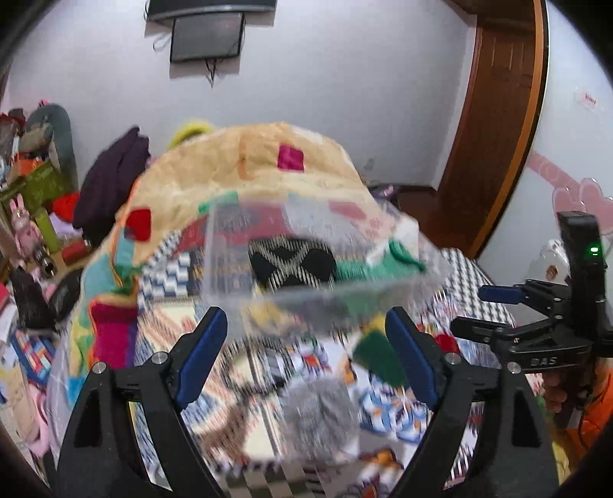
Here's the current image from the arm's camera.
Of the spot at (451, 297) and the spot at (400, 55), which has the smaller depth? Answer: the spot at (451, 297)
how far between the spot at (330, 130) and the spot at (484, 159)
Use centimetres. No need to be exact. Answer: roughly 135 centimetres
Find the distance between the spot at (330, 130) and the camera. Use centimetres. No need to be exact. Answer: roughly 150 centimetres
Judging from the image, how far is the spot at (254, 142) from the spot at (481, 204)? Use centimetres. No need to be exact. Answer: roughly 191 centimetres
Could you estimate how far the spot at (484, 159) is from the camera? Use centimetres. No need to be exact. Answer: roughly 147 centimetres
From the camera's viewpoint, is the spot at (295, 59) closer in than the spot at (481, 204)? Return a boolean. Answer: true
Tell me the distance from the camera to the spot at (254, 142). Use centimetres. No need to be exact. Answer: roughly 64 centimetres
